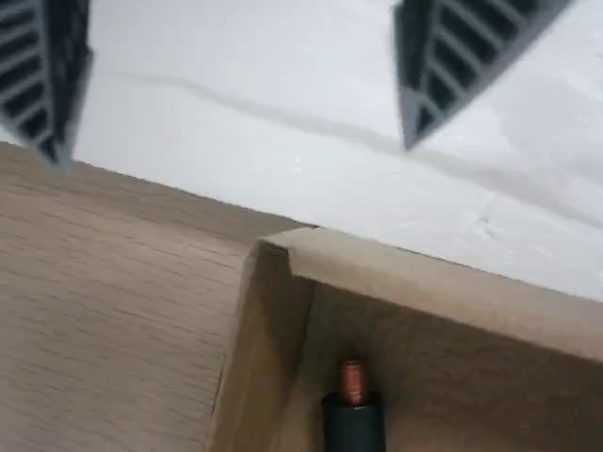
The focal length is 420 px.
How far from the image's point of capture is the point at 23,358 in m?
0.223

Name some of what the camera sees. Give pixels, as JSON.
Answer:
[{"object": "black sleeve", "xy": [353, 418]}, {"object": "cardboard box", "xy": [424, 282]}]
